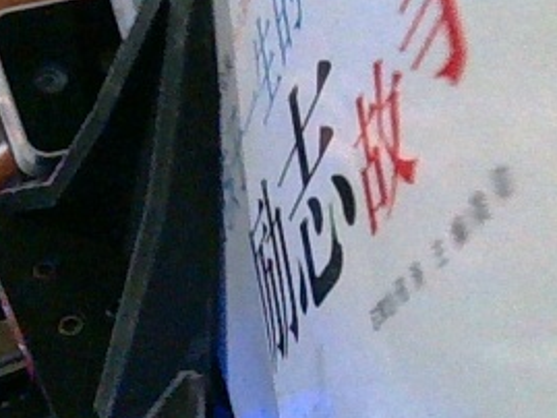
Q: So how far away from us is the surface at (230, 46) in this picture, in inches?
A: approximately 5.2 in
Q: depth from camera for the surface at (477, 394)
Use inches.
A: approximately 2.8 in
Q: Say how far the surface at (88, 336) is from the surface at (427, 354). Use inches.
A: approximately 4.2 in
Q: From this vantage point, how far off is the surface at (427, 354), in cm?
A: approximately 7.9 cm
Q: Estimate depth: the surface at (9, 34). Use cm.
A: approximately 22.6 cm
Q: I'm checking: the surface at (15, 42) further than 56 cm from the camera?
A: no
